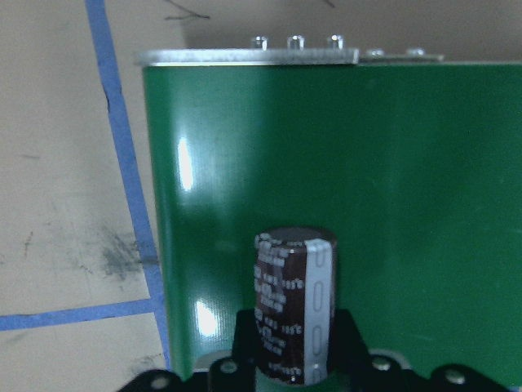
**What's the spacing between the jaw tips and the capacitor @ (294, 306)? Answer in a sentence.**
The straight-line distance between the gripper tips and the capacitor @ (294, 306) is 35 mm.

